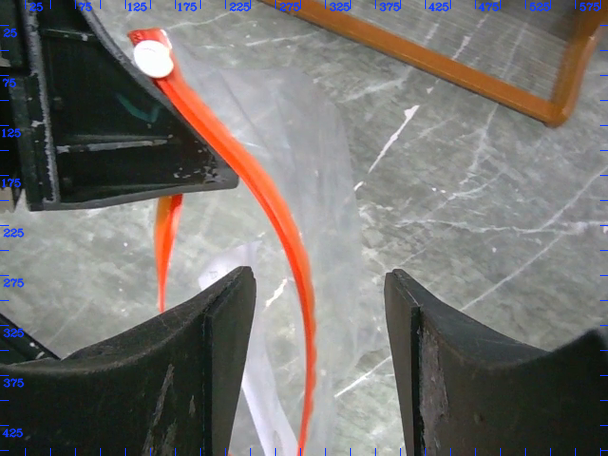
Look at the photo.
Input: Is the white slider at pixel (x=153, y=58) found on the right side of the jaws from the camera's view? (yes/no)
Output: no
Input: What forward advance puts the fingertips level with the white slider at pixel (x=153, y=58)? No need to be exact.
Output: 0.07 metres
